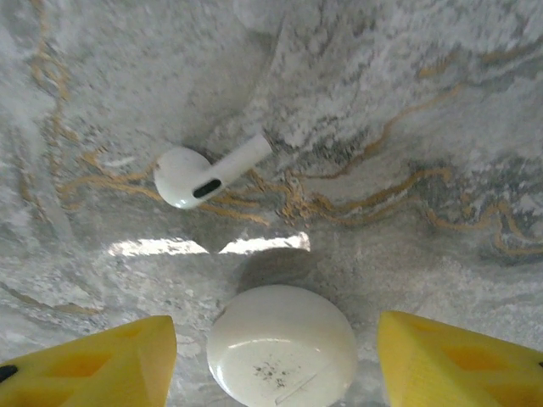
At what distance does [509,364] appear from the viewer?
0.063m

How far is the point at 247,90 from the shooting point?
0.085 meters

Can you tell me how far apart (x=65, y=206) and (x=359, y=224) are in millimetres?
93

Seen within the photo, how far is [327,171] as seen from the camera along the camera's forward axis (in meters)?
0.093

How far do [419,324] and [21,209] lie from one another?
4.92 inches

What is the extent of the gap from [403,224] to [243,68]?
0.063m

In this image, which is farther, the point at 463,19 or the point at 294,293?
the point at 294,293

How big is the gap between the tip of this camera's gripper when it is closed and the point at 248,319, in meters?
0.010

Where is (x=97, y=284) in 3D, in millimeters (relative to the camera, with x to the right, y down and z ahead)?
(-64, 29, 120)

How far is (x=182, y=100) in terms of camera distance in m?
0.088

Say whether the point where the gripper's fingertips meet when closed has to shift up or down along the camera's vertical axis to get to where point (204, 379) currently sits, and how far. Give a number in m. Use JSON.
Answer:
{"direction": "down", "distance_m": 0.039}

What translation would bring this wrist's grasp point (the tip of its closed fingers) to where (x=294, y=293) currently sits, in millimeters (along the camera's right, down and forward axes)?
(6, -8, 9)

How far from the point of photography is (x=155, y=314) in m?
0.124

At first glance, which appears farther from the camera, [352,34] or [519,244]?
[519,244]

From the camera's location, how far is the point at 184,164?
0.087 metres

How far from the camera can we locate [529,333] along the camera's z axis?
112mm

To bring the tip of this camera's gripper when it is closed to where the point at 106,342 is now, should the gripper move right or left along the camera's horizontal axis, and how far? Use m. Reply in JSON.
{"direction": "left", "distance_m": 0.038}

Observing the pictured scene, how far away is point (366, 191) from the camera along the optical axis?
9.4cm

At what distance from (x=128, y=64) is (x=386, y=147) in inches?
2.79

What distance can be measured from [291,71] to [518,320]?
110 mm

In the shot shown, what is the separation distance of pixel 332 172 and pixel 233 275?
49 millimetres

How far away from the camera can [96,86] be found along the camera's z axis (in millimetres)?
88

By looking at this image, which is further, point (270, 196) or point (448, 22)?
point (270, 196)

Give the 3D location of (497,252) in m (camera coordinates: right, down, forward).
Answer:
(0.068, 0.015, 0.099)

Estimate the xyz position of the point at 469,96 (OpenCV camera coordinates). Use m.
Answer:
(0.049, -0.027, 0.081)
